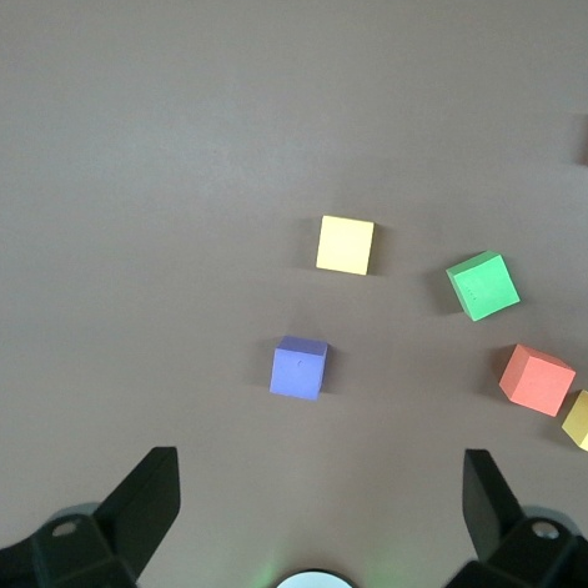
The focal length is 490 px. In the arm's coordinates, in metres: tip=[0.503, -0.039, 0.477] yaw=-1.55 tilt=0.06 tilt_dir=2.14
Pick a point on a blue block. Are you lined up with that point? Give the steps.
Blue block: at (298, 366)
Where the gripper would land: (363, 296)
Offset right in the picture ~ -0.079 m
Offset up in the picture ~ -0.079 m
Picture right, in the arm's axes = (cos(yaw), sin(yaw)) = (cos(-1.55), sin(-1.55)) = (0.021, -1.000)
Picture up, in the arm's axes = (-sin(yaw), cos(yaw)) = (1.000, 0.021)
Move = offset right * picture right + offset up * picture up = -0.079 * (0.021, -1.000) + (-0.079) * (1.000, 0.021) = (-0.081, 0.077) m
Target = tip + move = (0.503, -0.039) + (-0.081, 0.077) = (0.422, 0.038) m
Distance to move = sqrt((-0.081)**2 + 0.077**2) = 0.112 m
Lined up (within 0.02 m)? 0.112 >= 0.02, so no
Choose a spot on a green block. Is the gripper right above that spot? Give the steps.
Green block: at (481, 281)
Where the gripper would land: (363, 296)
Offset right in the picture ~ 0.143 m
Offset up in the picture ~ 0.023 m
Picture right, in the arm's axes = (cos(yaw), sin(yaw)) = (cos(-1.55), sin(-1.55)) = (0.021, -1.000)
Picture up, in the arm's axes = (-sin(yaw), cos(yaw)) = (1.000, 0.021)
Move = offset right * picture right + offset up * picture up = 0.143 * (0.021, -1.000) + 0.023 * (1.000, 0.021) = (0.026, -0.143) m
Target = tip + move = (0.503, -0.039) + (0.026, -0.143) = (0.529, -0.182) m
Distance to move = sqrt(0.026**2 + (-0.143)**2) = 0.145 m
Lined up (within 0.02 m)? 0.145 >= 0.02, so no
